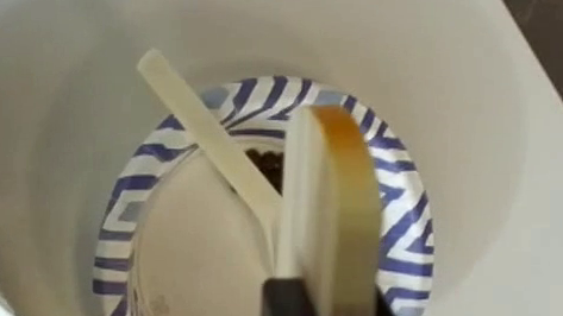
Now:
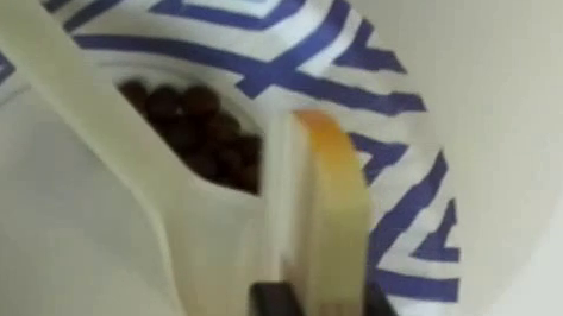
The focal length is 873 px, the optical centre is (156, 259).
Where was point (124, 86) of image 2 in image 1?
[248, 151]
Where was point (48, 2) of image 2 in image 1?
[221, 121]
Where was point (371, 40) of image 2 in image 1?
[386, 133]
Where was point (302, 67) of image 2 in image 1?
hidden
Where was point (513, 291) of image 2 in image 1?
[475, 272]
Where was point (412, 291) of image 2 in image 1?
[406, 270]
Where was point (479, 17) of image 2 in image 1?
[456, 103]
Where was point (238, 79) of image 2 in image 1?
hidden
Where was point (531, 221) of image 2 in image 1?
[488, 228]
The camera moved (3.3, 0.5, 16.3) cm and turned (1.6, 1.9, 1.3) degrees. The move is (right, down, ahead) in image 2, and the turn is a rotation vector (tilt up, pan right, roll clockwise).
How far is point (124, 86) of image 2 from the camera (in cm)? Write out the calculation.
Same point in image 1: (248, 151)
Lens distortion: small
With the camera's turn undone = (248, 151) rotated by (-1.6, -1.9, -1.3) degrees = (216, 174)
Parallax in x = 216 - 124 = 92 px
Pixels from centre = 216 - 156 = 60 px
Depth = (focal length * move right - pixels from centre * move ahead) / parallax = (873 * 3.3 - 60 * 16.3) / 92 = (2880.9 - 978) / 92 = 1902.9 / 92 = 20.7 cm
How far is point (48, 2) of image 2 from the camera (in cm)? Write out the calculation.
Same point in image 1: (221, 121)
Lens distortion: small
With the camera's turn undone = (221, 121) rotated by (-1.6, -1.9, -1.3) degrees = (189, 145)
Parallax in y = 145 - 2 = 143 px
Pixels from centre = 145 - 259 = -114 px
Depth = (focal length * move down - pixels from centre * move ahead) / parallax = (873 * 0.5 - (-114) * 16.3) / 143 = (436.5 - (-1858.2)) / 143 = 2294.7 / 143 = 16.0 cm
